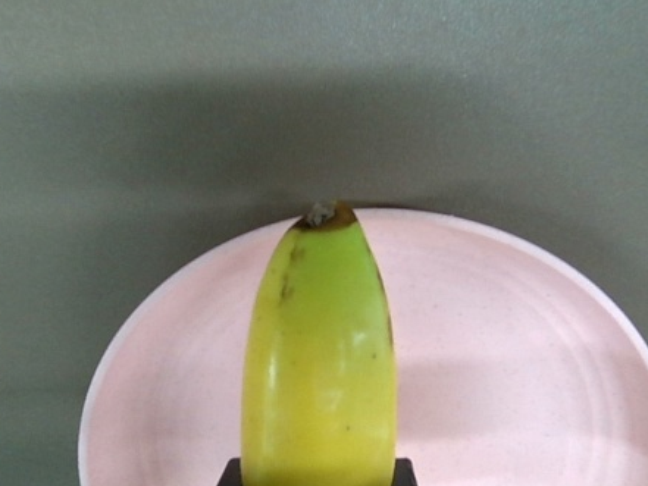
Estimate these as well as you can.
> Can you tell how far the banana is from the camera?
About 0.128 m.
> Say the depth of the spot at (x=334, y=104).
About 0.173 m.
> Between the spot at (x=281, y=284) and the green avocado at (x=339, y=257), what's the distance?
Can't see any green avocado.
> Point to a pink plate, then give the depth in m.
(x=531, y=398), 0.189 m
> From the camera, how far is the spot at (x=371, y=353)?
About 0.132 m.
